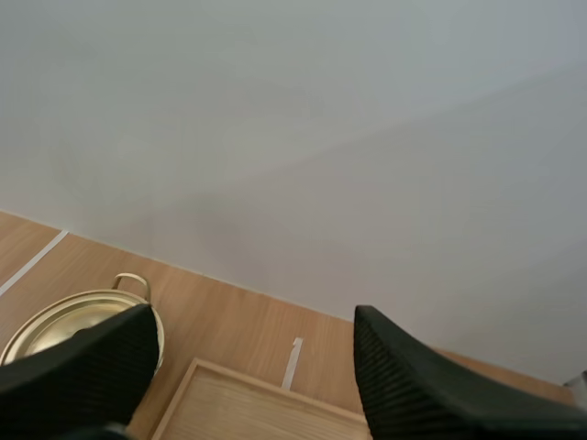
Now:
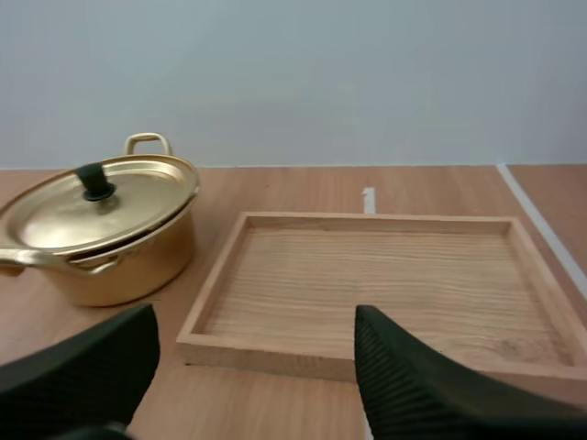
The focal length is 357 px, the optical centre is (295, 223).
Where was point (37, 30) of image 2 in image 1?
[56, 144]
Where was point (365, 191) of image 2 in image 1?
[295, 341]
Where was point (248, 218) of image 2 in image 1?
[197, 366]
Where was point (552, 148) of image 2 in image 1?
[443, 341]
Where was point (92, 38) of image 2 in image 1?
[102, 165]
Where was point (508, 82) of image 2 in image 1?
[421, 299]
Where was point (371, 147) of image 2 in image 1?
[313, 299]
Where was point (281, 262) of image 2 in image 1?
[210, 417]
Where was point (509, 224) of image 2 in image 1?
hidden
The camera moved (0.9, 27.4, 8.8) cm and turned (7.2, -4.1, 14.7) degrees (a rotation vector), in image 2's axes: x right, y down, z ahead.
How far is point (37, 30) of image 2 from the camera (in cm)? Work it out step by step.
In image 1: (56, 144)
Lens distortion: small
Without the rotation = (56, 144) rotated by (-7.2, 4.1, -14.7) degrees = (87, 248)
Disparity in y = 248 - 30 = 218 px
Pixels from centre = 248 - 223 = 25 px
Depth = (focal length × move down - pixels from centre × move ahead) / disparity = (357 × 27.4 - 25 × 8.8) / 218 = (9781.8 - 220) / 218 = 9561.8 / 218 = 43.9 cm
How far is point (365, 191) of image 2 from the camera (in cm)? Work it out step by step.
In image 1: (295, 341)
Lens distortion: small
Without the rotation = (295, 341) rotated by (-7.2, 4.1, -14.7) degrees = (359, 386)
Disparity in y = 386 - 191 = 195 px
Pixels from centre = 386 - 223 = 163 px
Depth = (focal length × move down - pixels from centre × move ahead) / disparity = (357 × 27.4 - 163 × 8.8) / 195 = (9781.8 - 1434.4) / 195 = 8347.4 / 195 = 42.8 cm
